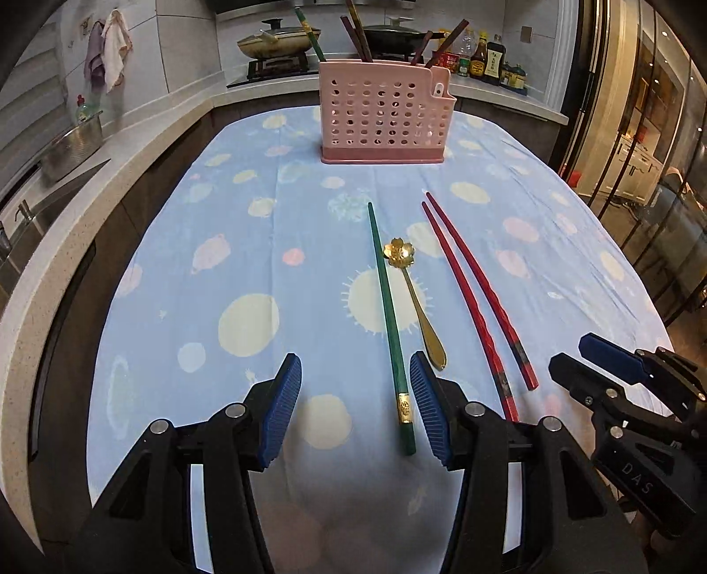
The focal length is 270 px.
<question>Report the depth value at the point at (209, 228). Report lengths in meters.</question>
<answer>0.260 m</answer>
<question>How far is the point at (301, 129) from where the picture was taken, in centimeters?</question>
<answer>43.6 cm</answer>
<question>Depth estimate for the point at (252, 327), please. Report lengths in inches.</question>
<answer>7.5 in</answer>
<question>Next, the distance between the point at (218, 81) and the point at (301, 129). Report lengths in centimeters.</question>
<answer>91.4 cm</answer>
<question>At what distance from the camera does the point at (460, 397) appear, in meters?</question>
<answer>0.085 m</answer>
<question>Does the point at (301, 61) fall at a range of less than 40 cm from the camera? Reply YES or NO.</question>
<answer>NO</answer>
